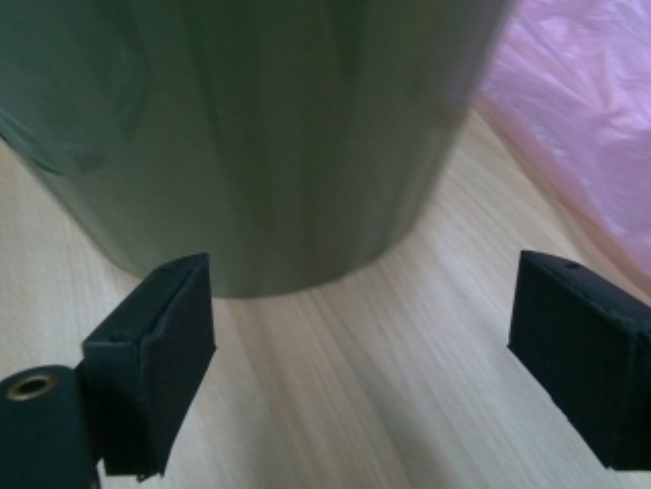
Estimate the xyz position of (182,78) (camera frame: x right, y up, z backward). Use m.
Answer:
(-0.027, 0.031, -0.082)

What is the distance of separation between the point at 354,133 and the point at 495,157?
0.378ft

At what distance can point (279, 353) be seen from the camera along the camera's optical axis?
14.0 cm

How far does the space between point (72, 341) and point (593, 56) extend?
29.1cm

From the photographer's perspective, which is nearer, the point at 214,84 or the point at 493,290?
the point at 214,84

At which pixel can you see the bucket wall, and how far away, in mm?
(228, 133), 94 mm

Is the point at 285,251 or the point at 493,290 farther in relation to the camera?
the point at 493,290

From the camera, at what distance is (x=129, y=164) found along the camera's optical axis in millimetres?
101

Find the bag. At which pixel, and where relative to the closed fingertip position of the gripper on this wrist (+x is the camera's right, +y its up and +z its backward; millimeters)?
(635, 133), offset (140, 59, -98)

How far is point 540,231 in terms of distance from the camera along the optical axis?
0.563 ft

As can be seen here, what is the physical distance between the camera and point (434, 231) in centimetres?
17.0

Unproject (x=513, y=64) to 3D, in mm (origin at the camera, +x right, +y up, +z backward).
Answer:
(101, 97, -237)

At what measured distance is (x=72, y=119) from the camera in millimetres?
92

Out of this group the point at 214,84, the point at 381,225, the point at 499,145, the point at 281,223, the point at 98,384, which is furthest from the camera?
the point at 499,145

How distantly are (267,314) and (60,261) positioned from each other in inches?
3.13

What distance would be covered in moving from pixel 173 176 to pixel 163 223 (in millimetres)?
21

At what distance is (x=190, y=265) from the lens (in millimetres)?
84

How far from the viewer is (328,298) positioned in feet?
0.50

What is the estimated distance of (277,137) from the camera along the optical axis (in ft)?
0.32
